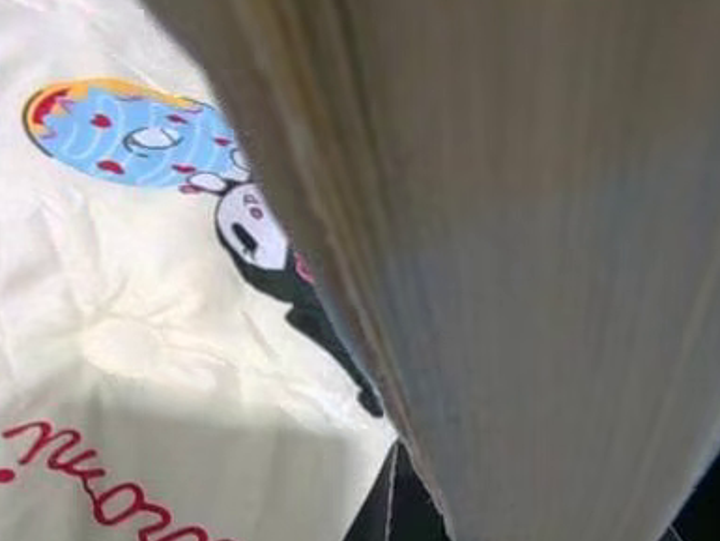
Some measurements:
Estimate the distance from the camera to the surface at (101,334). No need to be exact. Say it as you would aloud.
Three hundred forty-five millimetres
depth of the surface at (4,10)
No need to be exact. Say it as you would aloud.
Five hundred twenty-seven millimetres
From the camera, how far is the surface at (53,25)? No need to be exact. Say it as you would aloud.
Five hundred thirty-nine millimetres
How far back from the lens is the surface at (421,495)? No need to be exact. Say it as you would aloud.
Seventy-nine millimetres
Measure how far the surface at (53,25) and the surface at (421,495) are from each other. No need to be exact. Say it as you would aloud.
Five hundred thirty-five millimetres
